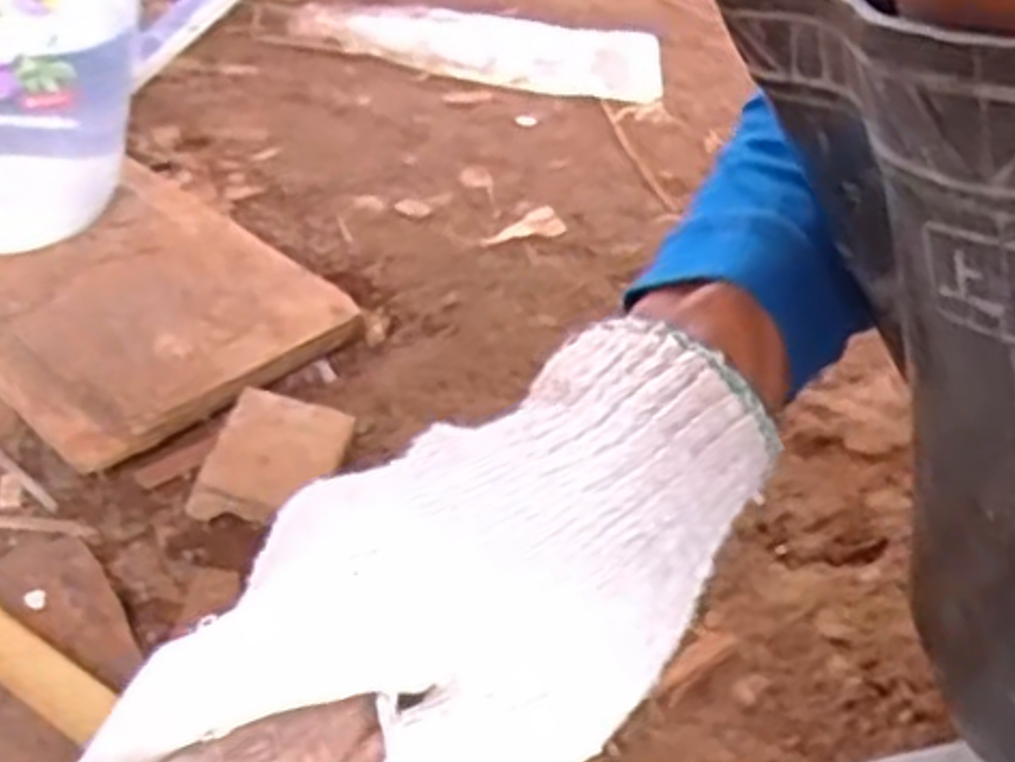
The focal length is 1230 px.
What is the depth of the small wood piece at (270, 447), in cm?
51.8
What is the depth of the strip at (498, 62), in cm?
81.1
